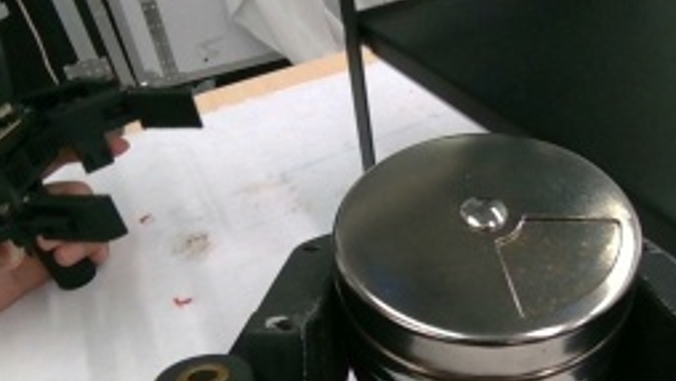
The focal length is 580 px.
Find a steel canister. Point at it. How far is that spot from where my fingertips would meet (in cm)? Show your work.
Where the fingertips would meet: at (463, 277), depth ~ 11.2 cm
Steel canister: at (491, 233), depth ~ 7.7 cm
Ahead = object depth - fingertip depth = 7.7 - 11.2 = -3.5 cm
Right of the fingertips ~ 0.1 cm
Down from the fingertips ~ -0.8 cm
Straight-line distance = sqrt(ahead**2 + right**2 + down**2) = sqrt((-3.5)**2 + 0.1**2 + (-0.8)**2) = 3.6 cm
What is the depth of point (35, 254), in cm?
35.6
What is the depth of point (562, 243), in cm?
7.5
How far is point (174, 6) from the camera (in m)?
1.69
